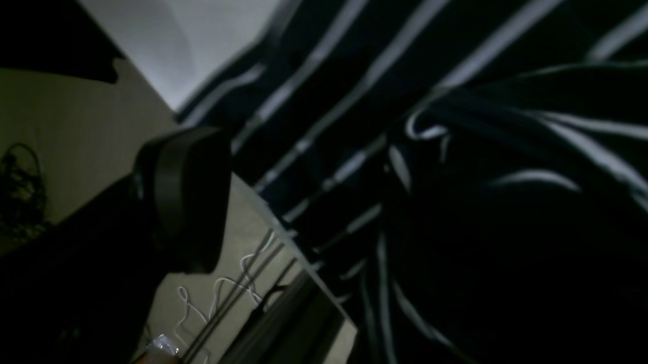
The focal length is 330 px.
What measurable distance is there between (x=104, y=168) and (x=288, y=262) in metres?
0.745

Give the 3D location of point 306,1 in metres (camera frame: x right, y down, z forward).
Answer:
(-0.009, -0.091, 0.168)

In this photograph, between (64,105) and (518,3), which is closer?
(518,3)

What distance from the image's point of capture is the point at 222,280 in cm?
125.9

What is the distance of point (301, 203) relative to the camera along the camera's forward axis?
198 millimetres

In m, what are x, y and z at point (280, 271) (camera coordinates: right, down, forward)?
(-0.152, 0.312, 1.165)

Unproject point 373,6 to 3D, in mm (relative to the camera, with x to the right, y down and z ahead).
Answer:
(23, -83, 158)

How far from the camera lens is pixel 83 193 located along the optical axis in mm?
1274

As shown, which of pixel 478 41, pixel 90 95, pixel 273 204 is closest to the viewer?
pixel 478 41

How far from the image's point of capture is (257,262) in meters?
1.188

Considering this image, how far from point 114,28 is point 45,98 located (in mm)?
1329

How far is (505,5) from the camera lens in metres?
0.142

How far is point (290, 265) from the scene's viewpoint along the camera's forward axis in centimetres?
114.4

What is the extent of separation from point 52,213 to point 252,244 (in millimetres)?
910

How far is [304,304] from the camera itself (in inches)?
11.78

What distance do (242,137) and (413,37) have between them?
10.6 cm

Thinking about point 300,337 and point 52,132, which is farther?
point 52,132

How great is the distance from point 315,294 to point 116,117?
1096 millimetres

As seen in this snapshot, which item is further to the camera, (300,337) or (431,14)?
(300,337)

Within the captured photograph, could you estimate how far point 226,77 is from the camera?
19.3 centimetres

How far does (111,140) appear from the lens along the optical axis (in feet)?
3.751

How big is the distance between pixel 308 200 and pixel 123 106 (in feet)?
3.692

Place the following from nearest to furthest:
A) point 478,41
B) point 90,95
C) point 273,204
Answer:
point 478,41 → point 273,204 → point 90,95
